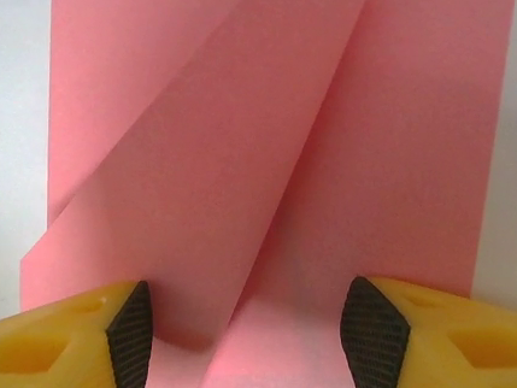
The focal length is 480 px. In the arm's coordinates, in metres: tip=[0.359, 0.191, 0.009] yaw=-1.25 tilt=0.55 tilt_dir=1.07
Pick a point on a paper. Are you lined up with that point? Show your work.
Paper: at (283, 135)
Spot straight below the gripper: (261, 296)
Error right in the picture ~ 0.007 m
Error up in the picture ~ 0.033 m
Picture right, in the arm's axes = (cos(yaw), sin(yaw)) = (cos(-1.25), sin(-1.25)) = (0.315, -0.949)
Picture up, in the arm's axes = (-sin(yaw), cos(yaw)) = (0.949, 0.315)
Move = error right * picture right + error up * picture up = 0.007 * (0.315, -0.949) + 0.033 * (0.949, 0.315) = (0.034, 0.004) m
Target = tip + move = (0.359, 0.191) + (0.034, 0.004) = (0.393, 0.195) m
Distance to move = sqrt(0.034**2 + 0.004**2) = 0.034 m
Lined up (within 0.02 m)? 0.034 >= 0.02, so no
